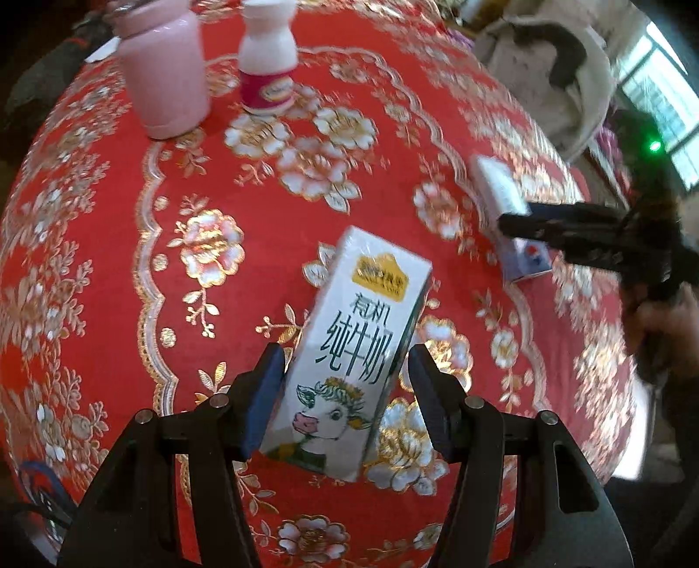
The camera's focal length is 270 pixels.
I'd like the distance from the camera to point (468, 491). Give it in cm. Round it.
4 cm
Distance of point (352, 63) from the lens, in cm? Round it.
25 cm
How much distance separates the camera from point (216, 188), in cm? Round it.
17 cm
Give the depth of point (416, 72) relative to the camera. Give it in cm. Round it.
27 cm
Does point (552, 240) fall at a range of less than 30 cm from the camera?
yes
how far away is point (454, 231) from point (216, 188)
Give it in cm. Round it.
18 cm
